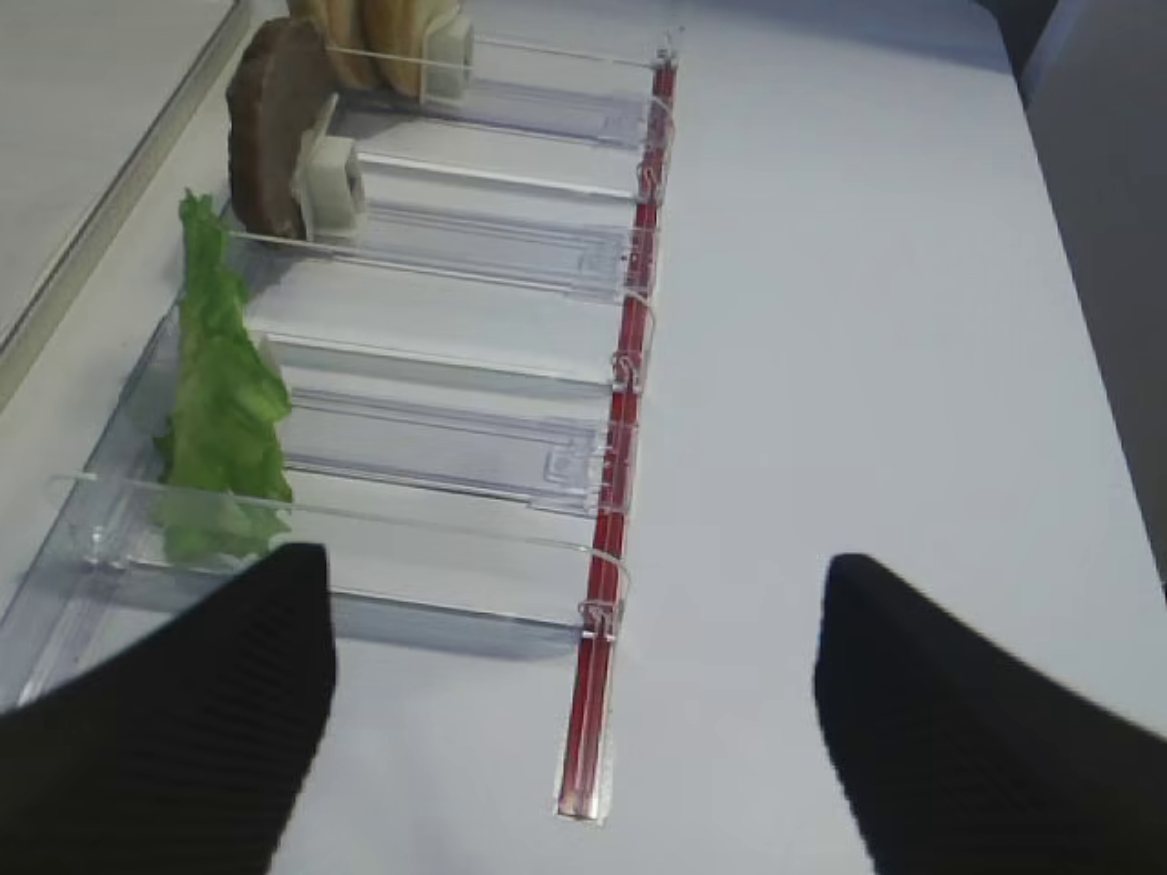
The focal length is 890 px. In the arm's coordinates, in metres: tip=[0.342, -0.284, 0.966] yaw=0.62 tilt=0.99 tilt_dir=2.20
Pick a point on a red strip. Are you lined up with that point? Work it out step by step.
Red strip: pixel (593, 669)
Where the gripper would land if lowered vertically: (582, 832)
Gap right in the picture ≈ 0.003 m
Gap up in the picture ≈ 0.048 m
Picture right, in the arm's axes = (cos(yaw), sin(yaw)) = (cos(0.62), sin(0.62)) = (0.814, 0.581)
Picture up, in the arm's axes = (-sin(yaw), cos(yaw)) = (-0.581, 0.814)
Move = gap right × picture right + gap up × picture up = 0.003 × (0.814, 0.581) + 0.048 × (-0.581, 0.814) = (-0.025, 0.041) m
Goal = tip + move = (0.342, -0.284) + (-0.025, 0.041) = (0.317, -0.243) m
Length of the move = √((-0.025)² + 0.041²) = 0.048 m
Lined up (within 0.02 m)? 0.048 ≥ 0.02, so no
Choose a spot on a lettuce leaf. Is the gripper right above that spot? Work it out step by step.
Lettuce leaf: pixel (221, 445)
Where the gripper would land if lowered vertically: (582, 832)
Gap right in the picture ≈ -0.110 m
Gap up in the picture ≈ 0.096 m
Picture right, in the arm's axes = (cos(yaw), sin(yaw)) = (cos(0.62), sin(0.62)) = (0.814, 0.581)
Picture up, in the arm's axes = (-sin(yaw), cos(yaw)) = (-0.581, 0.814)
Move = gap right × picture right + gap up × picture up = -0.110 × (0.814, 0.581) + 0.096 × (-0.581, 0.814) = (-0.145, 0.014) m
Goal = tip + move = (0.342, -0.284) + (-0.145, 0.014) = (0.197, -0.270) m
Length of the move = √((-0.145)² + 0.014²) = 0.146 m
Lined up (within 0.02 m)? 0.146 ≥ 0.02, so no
